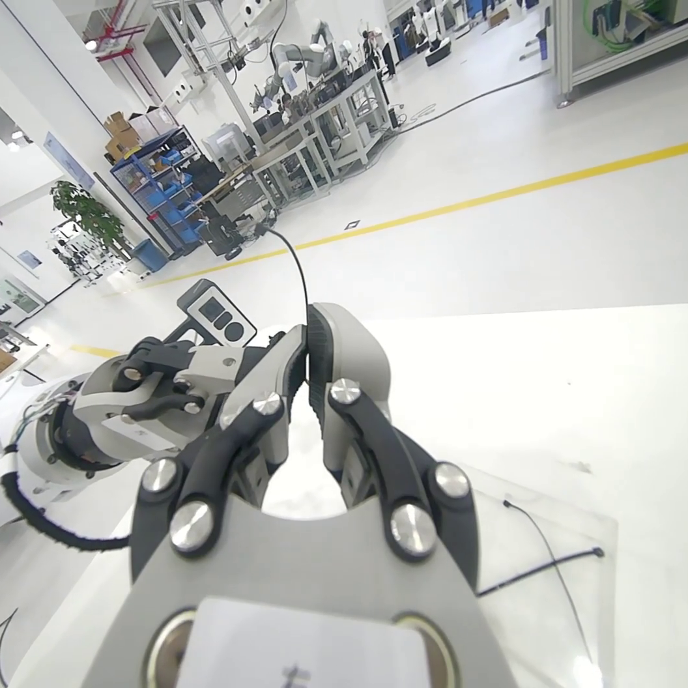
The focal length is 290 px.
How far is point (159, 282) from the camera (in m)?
4.402
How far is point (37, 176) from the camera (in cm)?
510.1
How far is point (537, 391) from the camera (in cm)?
28.8
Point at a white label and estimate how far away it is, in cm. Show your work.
Position in the image: (241, 644)
Endpoints: (189, 642), (423, 642)
Apparent span = 423 − 189 = 234 px
Physical span ≈ 3.6 cm
Depth = focal length × physical span ÷ apparent span = 290 × 3.6 ÷ 234 = 4.5 cm
